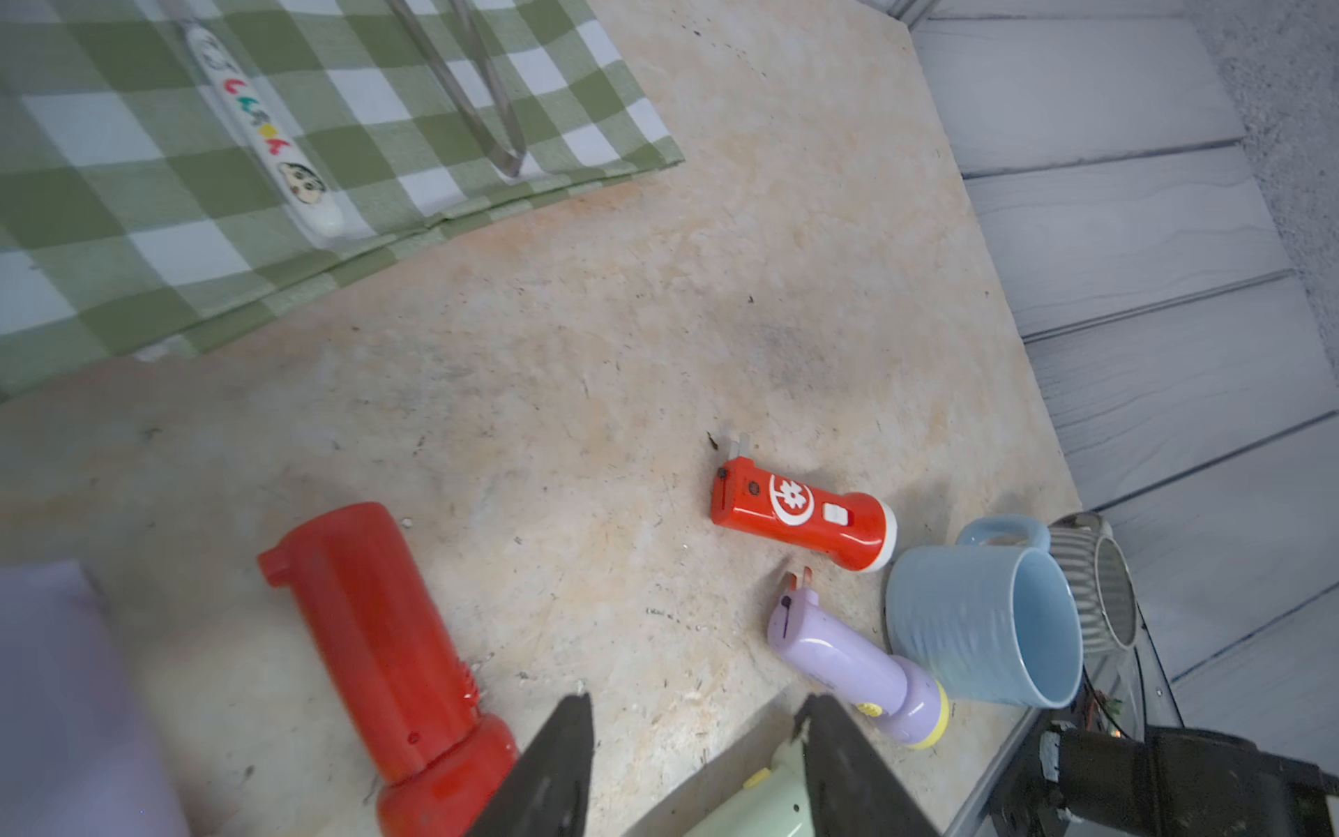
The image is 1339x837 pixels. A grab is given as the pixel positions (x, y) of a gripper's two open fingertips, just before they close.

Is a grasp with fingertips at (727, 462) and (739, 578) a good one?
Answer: No

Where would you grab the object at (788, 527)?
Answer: [[793, 460], [793, 587]]

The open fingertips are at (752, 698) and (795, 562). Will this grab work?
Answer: No

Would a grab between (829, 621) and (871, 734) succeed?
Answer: No

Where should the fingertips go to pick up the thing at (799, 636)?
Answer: [[824, 743], [854, 608]]

